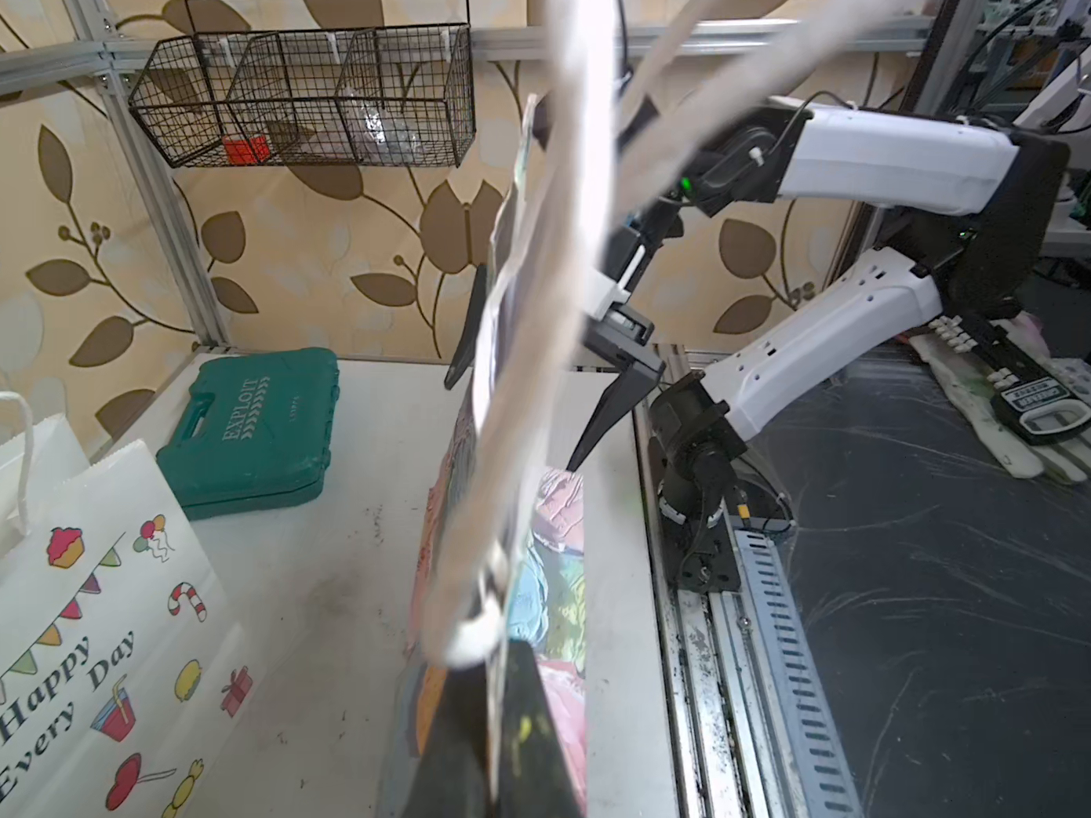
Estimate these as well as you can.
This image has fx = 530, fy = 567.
Give your best guess for how wide the green tool case is. Use a full sentence. The breadth of the green tool case is about 0.196 m.
Please give distance of the white paper bag at [49, 722] from the green tool case at [241, 458]. Use a full sentence. The 3D distance between the white paper bag at [49, 722] and the green tool case at [241, 458] comes to 0.327 m.
What's the range from the camera to the white paper bag at [49, 722]? Use a full sentence. The white paper bag at [49, 722] lies at roughly 0.291 m from the camera.
What's the z-distance of the green tool case from the camera? Use a full sentence. Relative to the camera, the green tool case sits at a depth of 0.603 m.
